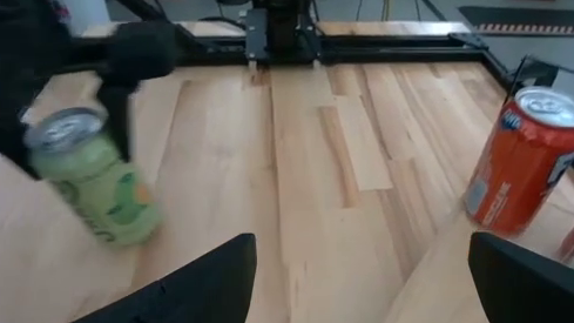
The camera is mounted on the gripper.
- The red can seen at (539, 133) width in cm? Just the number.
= 6.4
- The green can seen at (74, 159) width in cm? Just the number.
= 5.4
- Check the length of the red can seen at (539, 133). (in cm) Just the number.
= 12.6
